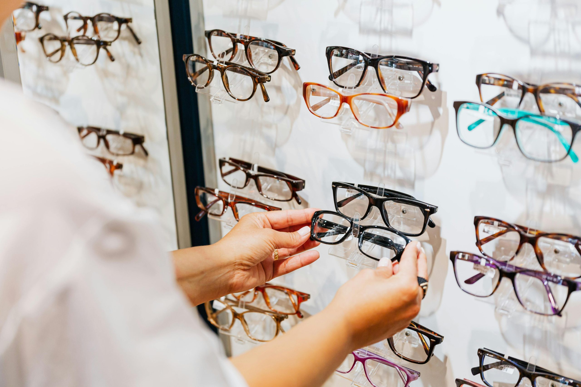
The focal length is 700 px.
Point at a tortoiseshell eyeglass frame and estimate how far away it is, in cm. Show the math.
Pixel: (375, 65)
Opposite edges: (328, 61), (437, 71)
Size in the image = sqrt((437 - 328)**2 + (71 - 61)**2) = 109 px
Real size ~ 13.6 cm
Depth = focal length * real size / size in the image = 700 * 13.6 / 109 = 87.3 cm
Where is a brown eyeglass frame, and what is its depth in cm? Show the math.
Pixel: (354, 107)
Opposite edges: (303, 96), (408, 111)
Size in the image = sqrt((408 - 303)**2 + (111 - 96)**2) = 106 px
Real size ~ 13.1 cm
Depth = focal length * real size / size in the image = 700 * 13.1 / 106 = 86.5 cm
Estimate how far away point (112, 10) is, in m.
1.12
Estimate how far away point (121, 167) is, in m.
1.20
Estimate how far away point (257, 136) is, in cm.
106.4
